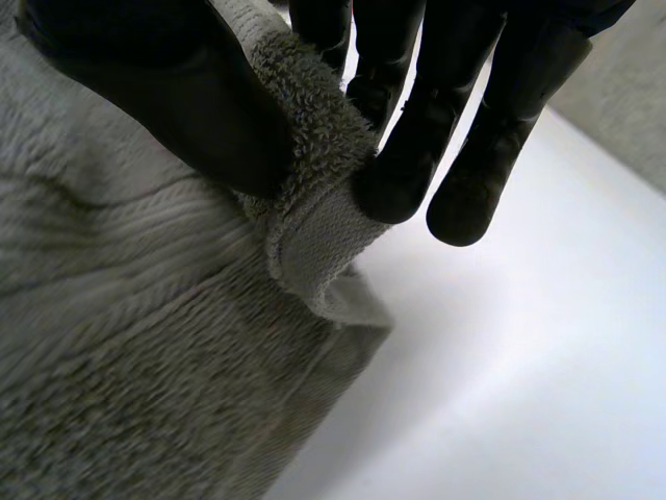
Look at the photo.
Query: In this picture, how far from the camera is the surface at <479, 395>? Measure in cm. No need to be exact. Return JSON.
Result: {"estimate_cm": 19}
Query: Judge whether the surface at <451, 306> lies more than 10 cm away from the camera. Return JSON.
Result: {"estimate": true}
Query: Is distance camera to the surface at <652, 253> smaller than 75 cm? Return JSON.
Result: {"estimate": true}
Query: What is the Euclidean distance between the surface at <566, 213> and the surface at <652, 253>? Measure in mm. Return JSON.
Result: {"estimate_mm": 99}
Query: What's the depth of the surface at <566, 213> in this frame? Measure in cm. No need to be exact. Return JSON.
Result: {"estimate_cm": 38}
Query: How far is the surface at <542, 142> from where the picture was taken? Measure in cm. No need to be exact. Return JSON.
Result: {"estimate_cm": 51}
